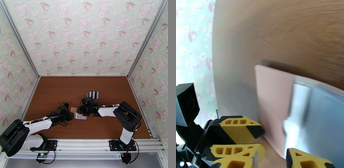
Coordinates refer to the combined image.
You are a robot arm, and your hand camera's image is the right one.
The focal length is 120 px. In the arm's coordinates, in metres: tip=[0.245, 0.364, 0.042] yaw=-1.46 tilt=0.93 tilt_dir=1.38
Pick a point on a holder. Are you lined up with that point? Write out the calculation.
Holder: pixel (274, 96)
Spot straight below the gripper: (300, 137)
Gap right in the image ≈ -0.040 m
Gap up in the image ≈ 0.034 m
Image right, in the arm's axes = (cos(yaw), sin(yaw)) = (cos(-1.46), sin(-1.46)) = (0.111, -0.994)
Image up, in the arm's axes = (-sin(yaw), cos(yaw)) = (0.994, 0.111)
Move = gap right * image right + gap up * image up = -0.040 * (0.111, -0.994) + 0.034 * (0.994, 0.111) = (0.029, 0.044) m
New position = tip + move = (0.245, 0.364) + (0.029, 0.044) = (0.274, 0.408) m
Distance to move = sqrt(0.029^2 + 0.044^2) = 0.053 m
Lined up (within 0.02 m)? 0.053 >= 0.02, so no
